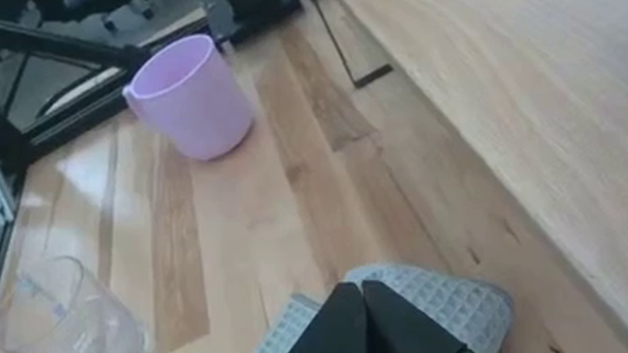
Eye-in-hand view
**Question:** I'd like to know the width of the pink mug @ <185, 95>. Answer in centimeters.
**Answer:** 8.8 cm

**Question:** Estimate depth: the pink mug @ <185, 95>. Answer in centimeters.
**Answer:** 46.9 cm

